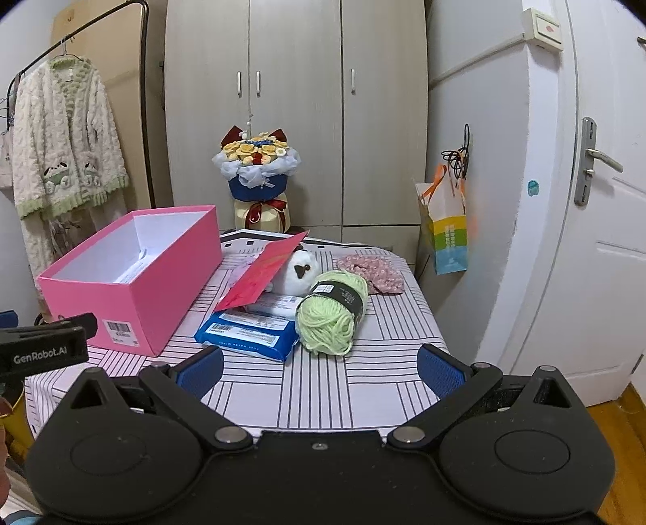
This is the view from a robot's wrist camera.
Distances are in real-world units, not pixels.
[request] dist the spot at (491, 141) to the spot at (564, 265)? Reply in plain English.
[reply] Close to 37.7 centimetres.
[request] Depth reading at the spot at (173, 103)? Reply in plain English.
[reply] Roughly 93.6 centimetres from the viewpoint.
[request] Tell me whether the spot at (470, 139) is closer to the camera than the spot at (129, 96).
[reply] yes
